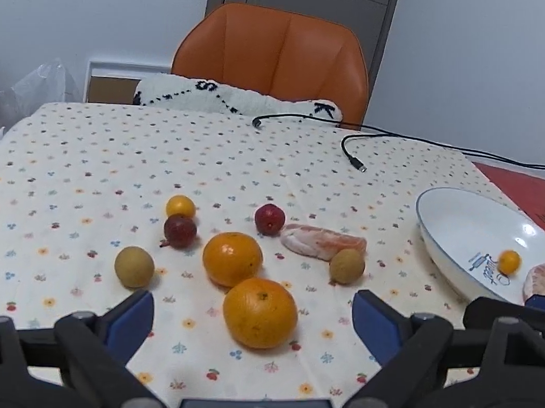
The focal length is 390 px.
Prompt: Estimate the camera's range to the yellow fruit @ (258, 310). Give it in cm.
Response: Relative to the camera, the yellow fruit @ (258, 310) sits at a depth of 20.6cm.

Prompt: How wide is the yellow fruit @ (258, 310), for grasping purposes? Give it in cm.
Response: The width across the yellow fruit @ (258, 310) works out to 4.2cm.

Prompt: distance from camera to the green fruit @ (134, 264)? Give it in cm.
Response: The z-distance from the camera to the green fruit @ (134, 264) is 23.3cm.

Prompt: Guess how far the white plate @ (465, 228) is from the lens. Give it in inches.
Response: Measured from the camera, the white plate @ (465, 228) is 14.9in away.

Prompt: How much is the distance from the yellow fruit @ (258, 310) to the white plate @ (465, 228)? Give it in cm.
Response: The distance of the yellow fruit @ (258, 310) from the white plate @ (465, 228) is about 28.9cm.

